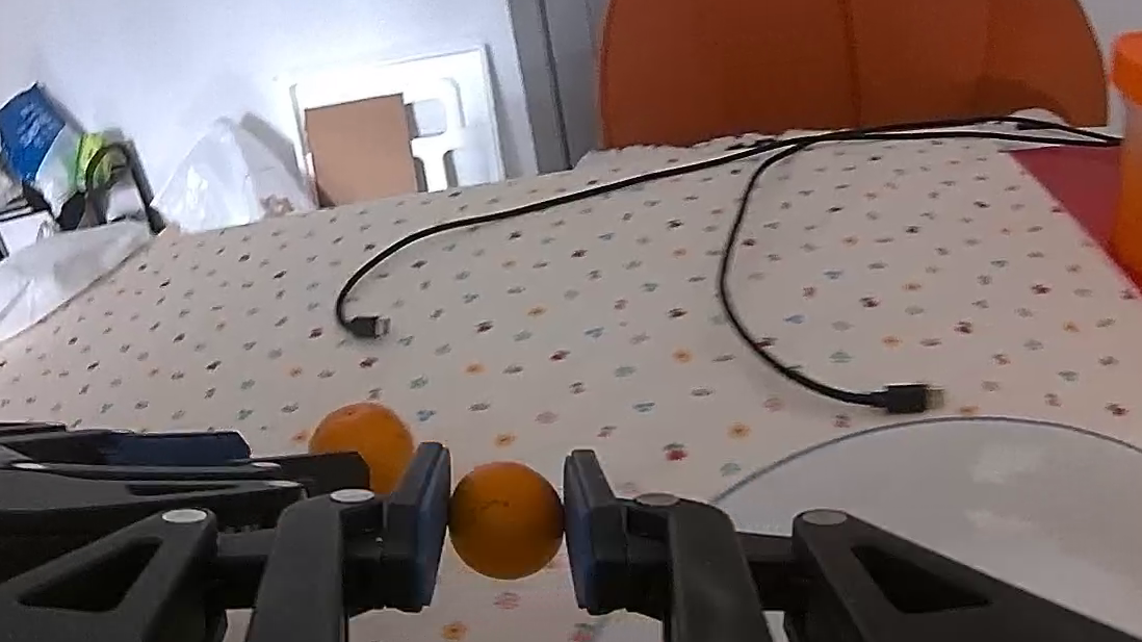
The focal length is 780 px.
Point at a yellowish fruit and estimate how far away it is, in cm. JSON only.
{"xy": [504, 509], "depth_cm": 12.2}
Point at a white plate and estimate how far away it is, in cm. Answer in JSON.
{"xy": [1083, 518], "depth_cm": 17.3}
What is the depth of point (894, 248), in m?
0.352
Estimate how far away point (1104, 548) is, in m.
0.165
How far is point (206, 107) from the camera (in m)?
1.741
